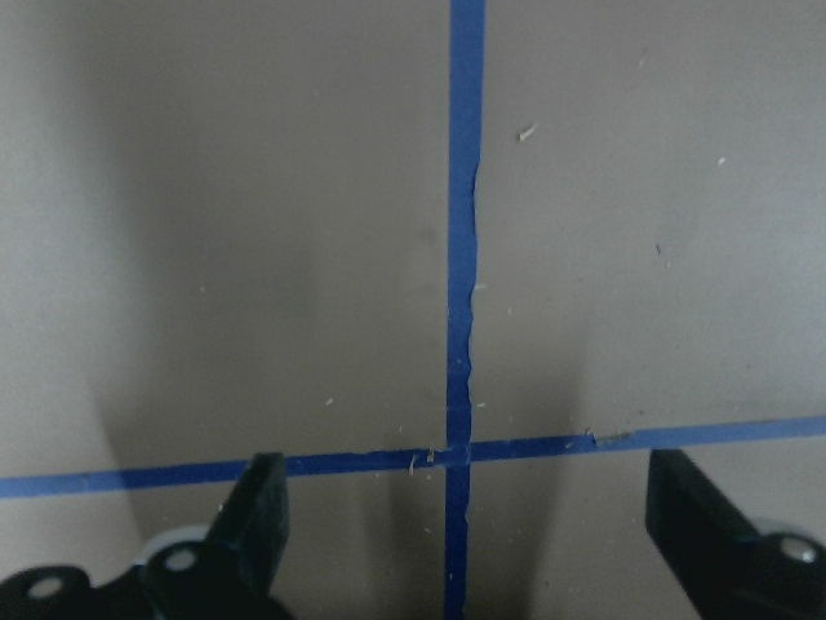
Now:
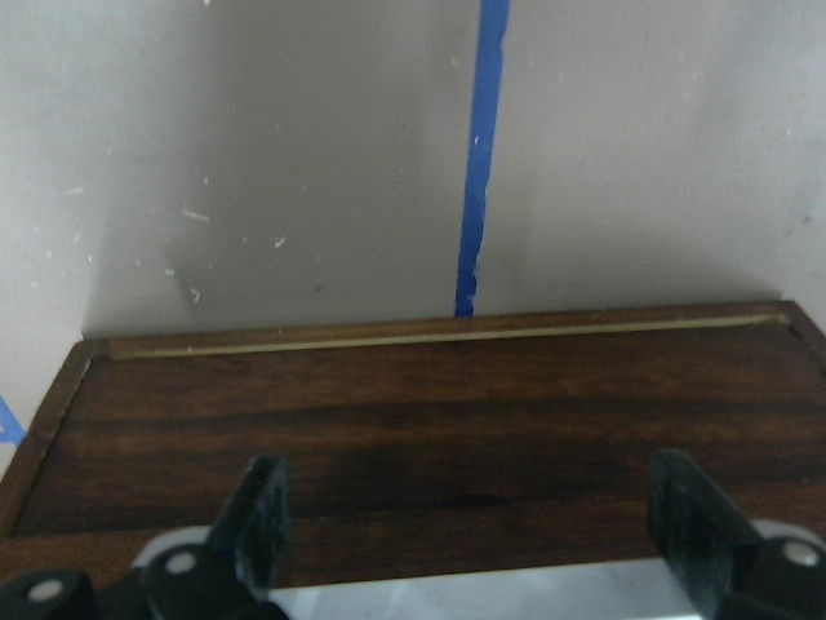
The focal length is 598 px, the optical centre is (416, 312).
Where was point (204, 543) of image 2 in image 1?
on the gripper
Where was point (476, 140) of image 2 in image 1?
[453, 576]
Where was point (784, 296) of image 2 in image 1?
out of view
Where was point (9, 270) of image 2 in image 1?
out of view
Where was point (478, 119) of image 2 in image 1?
[453, 562]
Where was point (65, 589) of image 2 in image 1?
on the gripper
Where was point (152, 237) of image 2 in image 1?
out of view
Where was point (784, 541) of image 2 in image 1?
on the gripper
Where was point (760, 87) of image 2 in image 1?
hidden
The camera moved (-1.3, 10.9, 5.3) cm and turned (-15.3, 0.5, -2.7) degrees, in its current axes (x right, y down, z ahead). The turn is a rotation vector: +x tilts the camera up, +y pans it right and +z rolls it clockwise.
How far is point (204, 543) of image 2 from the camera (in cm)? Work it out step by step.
In image 1: it moves with the camera, so can't triangulate
Depth ≈ 10.3 cm
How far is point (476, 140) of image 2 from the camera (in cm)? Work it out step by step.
In image 1: (453, 576)
Lens distortion: small
Without the rotation = (453, 576) rotated by (15.3, -0.5, 2.7) degrees = (437, 403)
Disparity in y = 403 - 140 = 263 px
Pixels from centre = 403 - 312 = 91 px
Depth = (focal length · move down - pixels from centre · move ahead) / disparity = (598 · 10.9 - 91 · 5.3) / 263 = (6518.2 - 482.3) / 263 = 6035.9 / 263 = 23.0 cm
